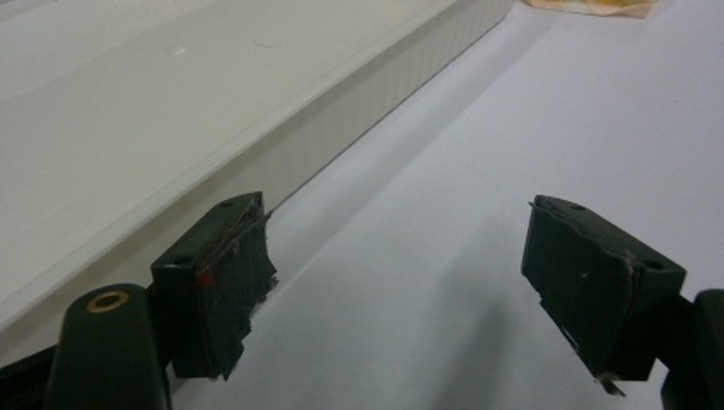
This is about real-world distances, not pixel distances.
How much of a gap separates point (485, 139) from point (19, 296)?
148 mm

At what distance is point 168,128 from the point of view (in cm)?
14.8

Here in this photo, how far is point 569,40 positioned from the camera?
0.188 m

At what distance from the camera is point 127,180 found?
0.134 meters

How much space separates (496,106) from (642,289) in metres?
0.113

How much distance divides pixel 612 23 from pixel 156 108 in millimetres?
232

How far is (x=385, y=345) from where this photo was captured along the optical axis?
0.346ft

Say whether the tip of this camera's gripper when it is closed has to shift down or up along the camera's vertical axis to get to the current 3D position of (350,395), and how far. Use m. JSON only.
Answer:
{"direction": "down", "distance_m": 0.043}

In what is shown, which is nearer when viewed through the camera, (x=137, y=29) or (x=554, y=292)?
(x=554, y=292)

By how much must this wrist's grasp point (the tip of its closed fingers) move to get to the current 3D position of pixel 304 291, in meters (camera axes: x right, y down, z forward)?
(-0.027, 0.019, 0.001)

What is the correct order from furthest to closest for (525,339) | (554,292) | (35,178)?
(35,178)
(525,339)
(554,292)

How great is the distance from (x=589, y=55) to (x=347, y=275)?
0.165 metres

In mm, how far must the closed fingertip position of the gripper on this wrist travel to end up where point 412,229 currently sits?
15

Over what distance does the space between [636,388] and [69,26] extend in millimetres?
268

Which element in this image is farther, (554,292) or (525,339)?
(525,339)

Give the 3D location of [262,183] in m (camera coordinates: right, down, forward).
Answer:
(-0.031, -0.007, 0.114)

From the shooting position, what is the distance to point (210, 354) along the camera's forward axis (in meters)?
0.065

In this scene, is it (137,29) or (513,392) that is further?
(137,29)

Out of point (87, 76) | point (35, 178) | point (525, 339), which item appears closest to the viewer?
point (525, 339)

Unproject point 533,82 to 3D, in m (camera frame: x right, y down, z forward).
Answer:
(0.079, -0.056, 0.169)

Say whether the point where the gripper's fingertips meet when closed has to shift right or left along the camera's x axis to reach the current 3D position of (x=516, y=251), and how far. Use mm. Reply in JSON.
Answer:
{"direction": "right", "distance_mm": 41}

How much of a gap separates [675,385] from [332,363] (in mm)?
75

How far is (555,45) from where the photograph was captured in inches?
7.32

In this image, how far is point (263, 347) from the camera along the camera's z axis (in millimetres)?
105

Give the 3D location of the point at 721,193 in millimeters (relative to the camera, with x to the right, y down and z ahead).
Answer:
(132, -4, 136)

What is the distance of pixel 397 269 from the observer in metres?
0.119

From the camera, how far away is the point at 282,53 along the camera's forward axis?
175 mm
